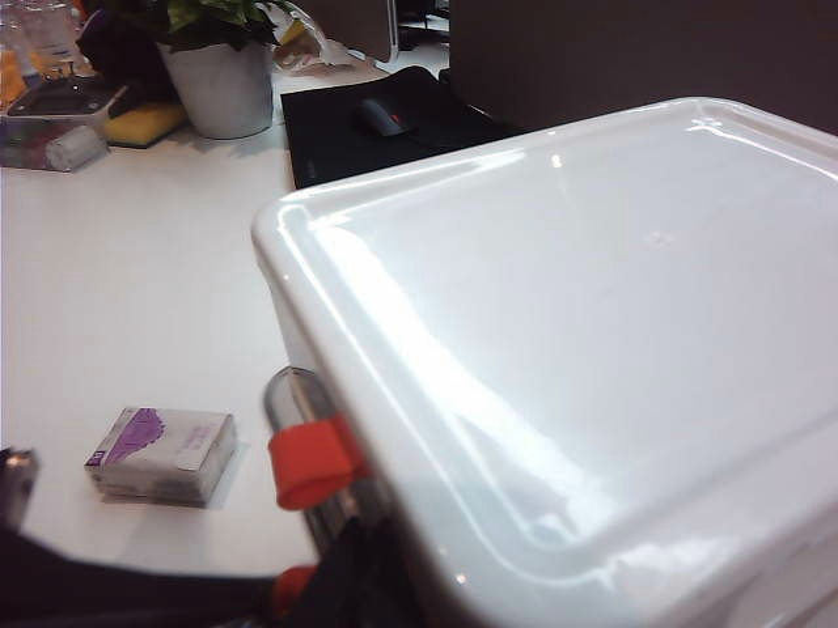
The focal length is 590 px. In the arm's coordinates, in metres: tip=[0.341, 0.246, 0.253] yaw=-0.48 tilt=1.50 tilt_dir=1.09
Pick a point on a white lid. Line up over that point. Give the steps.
White lid: at (589, 289)
Going straight down, the gripper lands at: (370, 543)
Gap right in the picture ≈ 0.042 m
Gap up in the picture ≈ 0.045 m
Picture right, in the arm's axes = (cos(yaw), sin(yaw)) = (cos(-0.48), sin(-0.48)) = (0.887, -0.462)
Picture up, in the arm's axes = (-sin(yaw), cos(yaw)) = (0.462, 0.887)
Move = gap right × picture right + gap up × picture up = 0.042 × (0.887, -0.462) + 0.045 × (0.462, 0.887) = (0.058, 0.021) m
Goal = tip + move = (0.341, 0.246) + (0.058, 0.021) = (0.399, 0.267) m
Length of the move = √(0.058² + 0.021²) = 0.062 m
Lined up before the move (within 0.02 m)? 0.062 ≥ 0.02, so no
